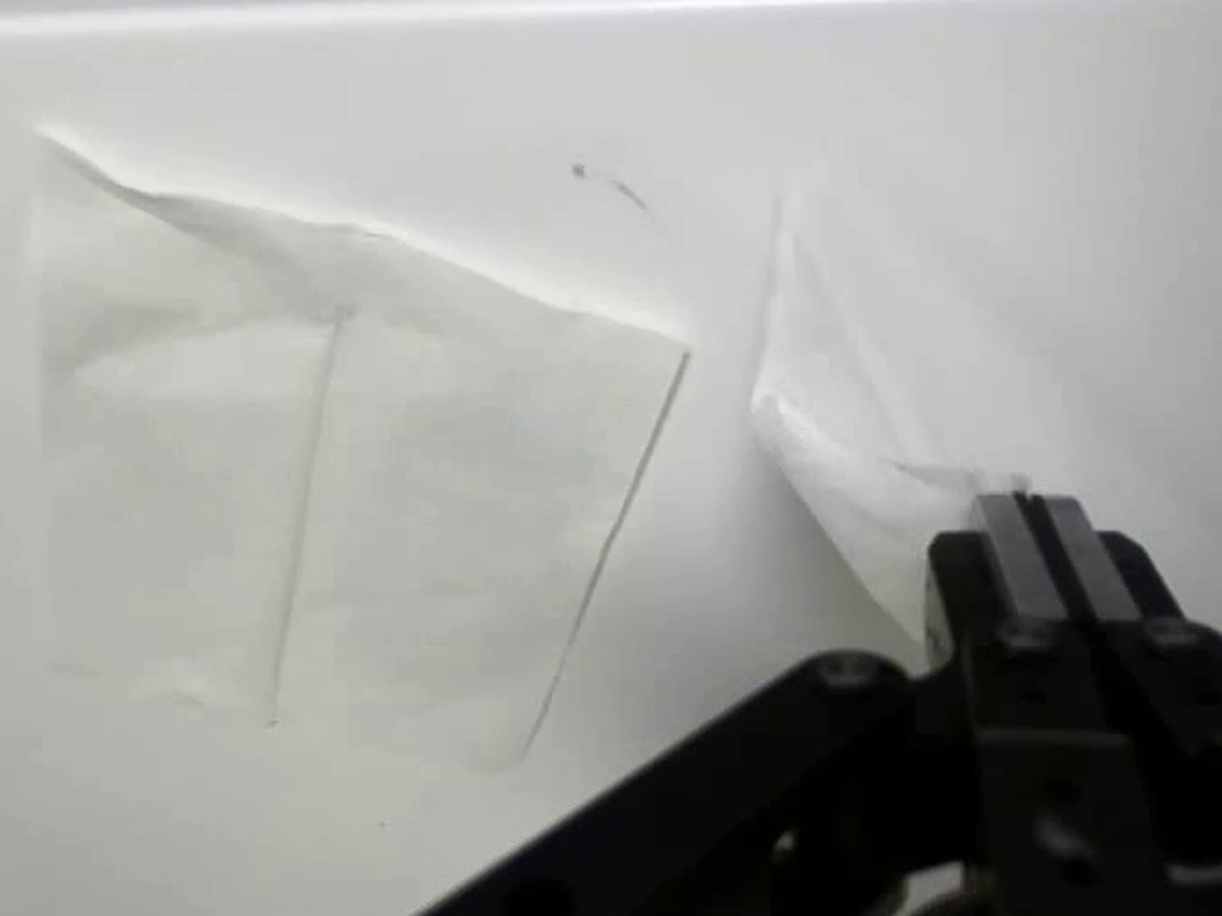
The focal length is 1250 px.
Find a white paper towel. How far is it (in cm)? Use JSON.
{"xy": [350, 430], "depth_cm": 33.4}
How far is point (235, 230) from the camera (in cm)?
29.6
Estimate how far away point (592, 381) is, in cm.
32.4
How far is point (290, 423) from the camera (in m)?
0.33
